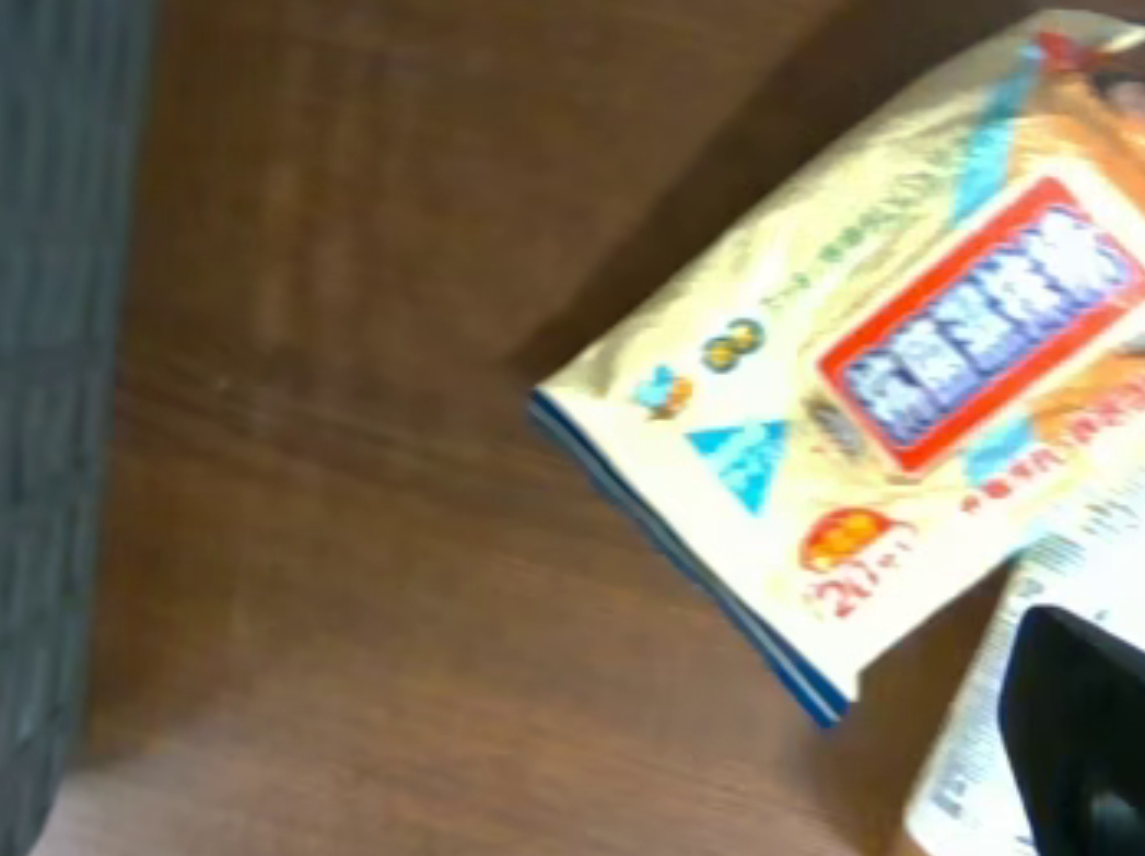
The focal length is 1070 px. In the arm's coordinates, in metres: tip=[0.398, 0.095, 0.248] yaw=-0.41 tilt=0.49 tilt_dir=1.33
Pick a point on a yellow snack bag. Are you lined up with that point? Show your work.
Yellow snack bag: pixel (1018, 283)
Spot straight below the gripper: (551, 427)
Offset right in the image ≈ 0.130 m
Offset up in the image ≈ 0.045 m
Image right, in the arm's axes = (cos(yaw), sin(yaw)) = (cos(-0.41), sin(-0.41)) = (0.917, -0.399)
Image up, in the arm's axes = (-sin(yaw), cos(yaw)) = (0.399, 0.917)
Move = offset right × image right + offset up × image up = 0.130 × (0.917, -0.399) + 0.045 × (0.399, 0.917) = (0.137, -0.011) m
Goal = tip + move = (0.398, 0.095) + (0.137, -0.011) = (0.535, 0.084) m
Distance to move = √(0.137² + (-0.011)²) = 0.137 m
Lined up (within 0.02 m)? 0.137 ≥ 0.02, so no
